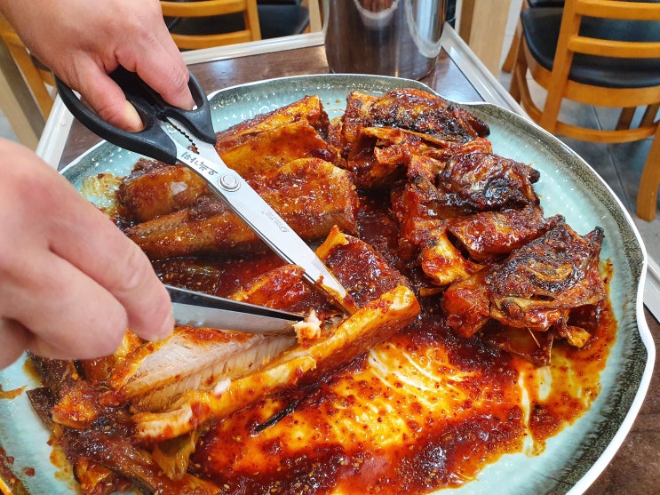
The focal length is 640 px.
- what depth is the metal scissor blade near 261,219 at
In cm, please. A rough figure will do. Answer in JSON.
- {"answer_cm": 39}
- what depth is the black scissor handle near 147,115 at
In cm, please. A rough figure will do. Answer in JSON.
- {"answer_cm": 38}
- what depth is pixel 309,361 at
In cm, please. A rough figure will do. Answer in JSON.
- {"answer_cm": 36}
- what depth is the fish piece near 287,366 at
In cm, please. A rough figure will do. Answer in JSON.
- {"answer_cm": 36}
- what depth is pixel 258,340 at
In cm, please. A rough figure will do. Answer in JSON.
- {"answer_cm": 37}
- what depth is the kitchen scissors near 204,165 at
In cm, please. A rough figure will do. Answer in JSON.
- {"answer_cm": 39}
